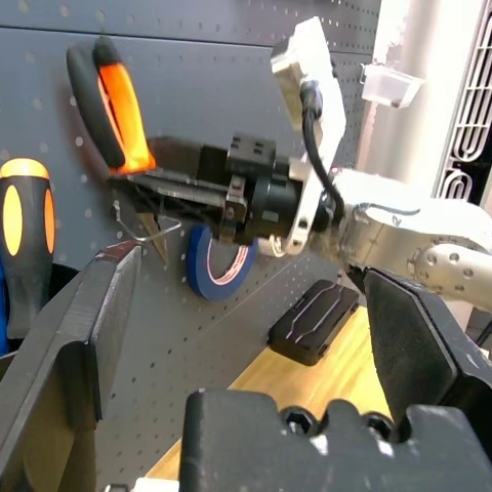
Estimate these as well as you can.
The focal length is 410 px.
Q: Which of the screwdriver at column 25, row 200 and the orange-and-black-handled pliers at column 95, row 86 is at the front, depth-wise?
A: the screwdriver
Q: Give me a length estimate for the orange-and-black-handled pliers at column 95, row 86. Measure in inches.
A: 3.0 inches
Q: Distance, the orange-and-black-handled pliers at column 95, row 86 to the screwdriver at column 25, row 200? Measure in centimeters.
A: 8.6 centimeters
